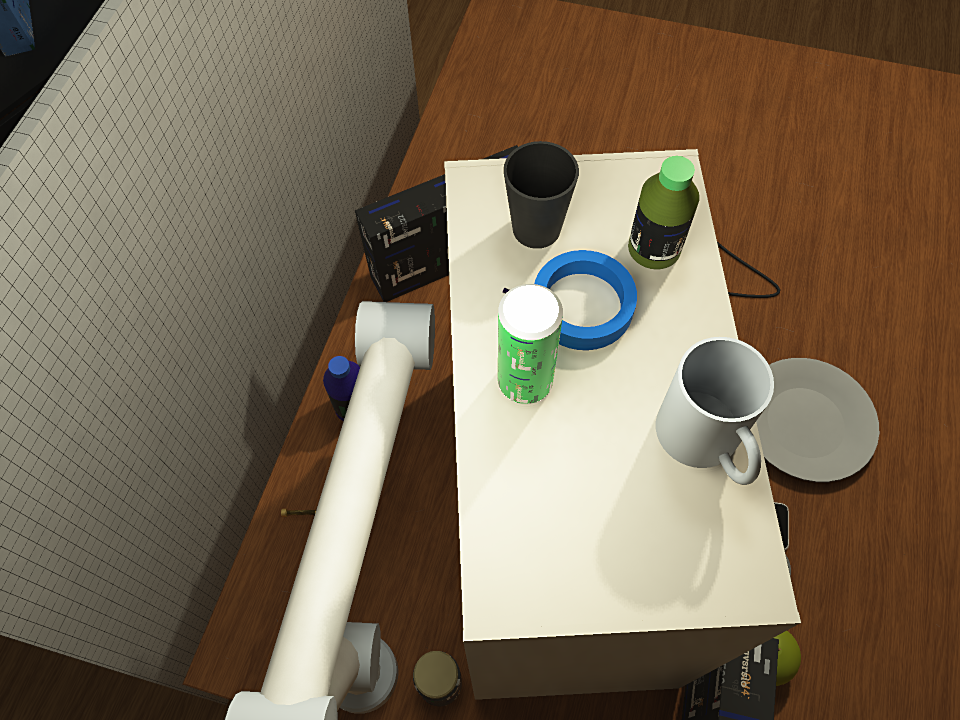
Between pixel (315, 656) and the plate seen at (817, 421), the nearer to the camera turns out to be pixel (315, 656).
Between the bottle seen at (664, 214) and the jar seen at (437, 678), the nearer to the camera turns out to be the bottle.
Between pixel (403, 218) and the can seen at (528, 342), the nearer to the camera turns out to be the can seen at (528, 342).
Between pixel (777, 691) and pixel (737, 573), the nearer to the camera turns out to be pixel (737, 573).
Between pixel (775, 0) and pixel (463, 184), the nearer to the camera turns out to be pixel (463, 184).
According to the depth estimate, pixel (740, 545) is 72.2 centimeters from the camera.
